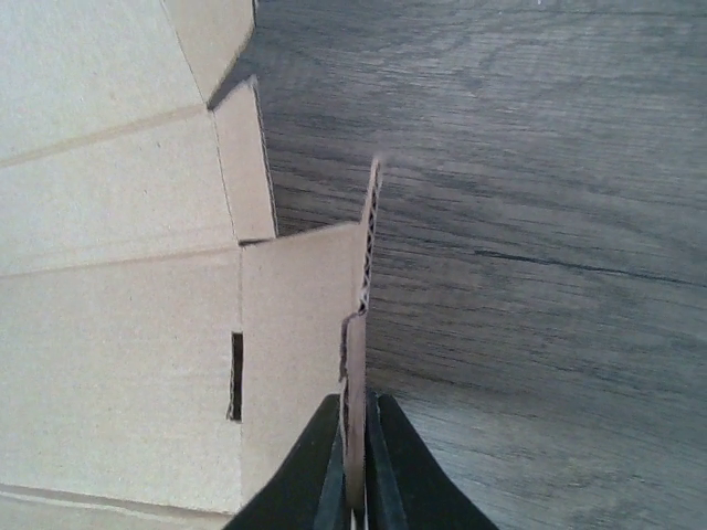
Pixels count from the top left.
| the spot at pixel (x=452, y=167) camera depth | 18cm |
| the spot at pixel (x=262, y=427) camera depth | 17cm |
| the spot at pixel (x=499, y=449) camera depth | 16cm |
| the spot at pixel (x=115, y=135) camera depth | 21cm |
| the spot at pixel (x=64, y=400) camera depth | 20cm |
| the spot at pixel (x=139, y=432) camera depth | 19cm |
